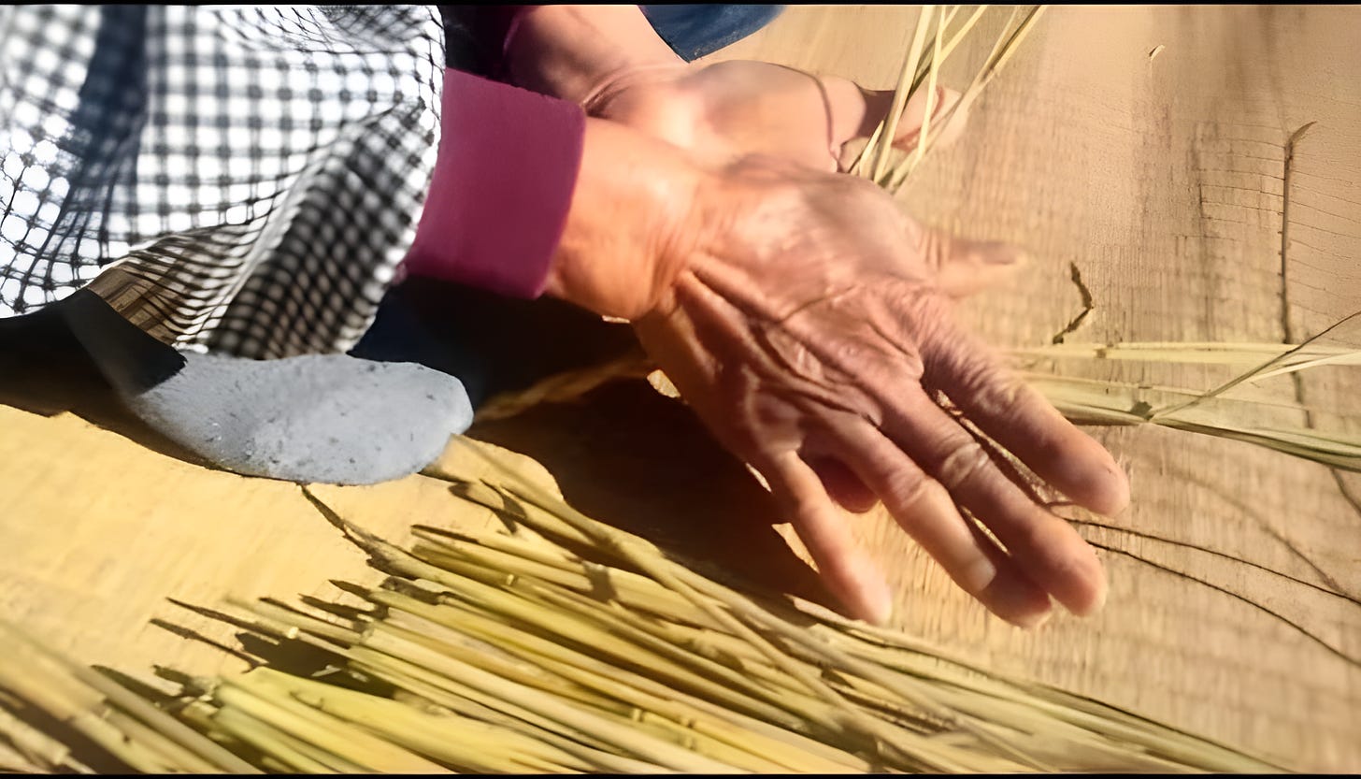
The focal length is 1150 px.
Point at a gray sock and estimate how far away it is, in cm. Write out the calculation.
Pixel: (309, 414)
Endpoints: (124, 400), (470, 423)
Size in pixels = sqrt((470 - 124)^2 + (423 - 400)^2) = 347 px
Actual size ≈ 12.8 cm
Distance = focal length * actual size / size in pixels = 1150 * 12.8 / 347 = 42.4 cm
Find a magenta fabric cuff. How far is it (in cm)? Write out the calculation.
Pixel: (497, 185)
Endpoints: (475, 286), (519, 90)
Size in pixels = sqrt((519 - 475)^2 + (286 - 90)^2) = 201 px
Actual size ≈ 6.8 cm
Distance = focal length * actual size / size in pixels = 1150 * 6.8 / 201 = 38.9 cm
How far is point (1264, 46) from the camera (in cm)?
42.2
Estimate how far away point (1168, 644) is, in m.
0.327
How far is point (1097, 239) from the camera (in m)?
0.349
